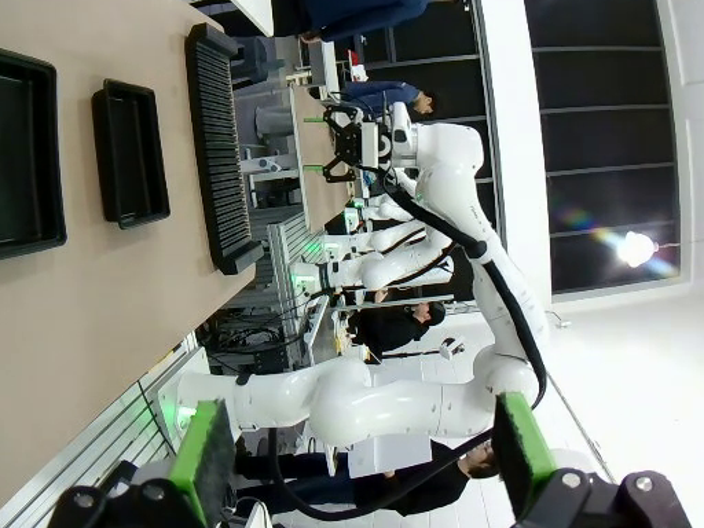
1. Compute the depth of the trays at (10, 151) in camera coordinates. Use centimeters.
40 cm.
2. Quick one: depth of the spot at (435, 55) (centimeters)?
504 cm.
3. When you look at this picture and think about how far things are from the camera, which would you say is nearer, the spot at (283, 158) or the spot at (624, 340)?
The spot at (283, 158).
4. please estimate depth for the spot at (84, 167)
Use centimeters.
53 cm.
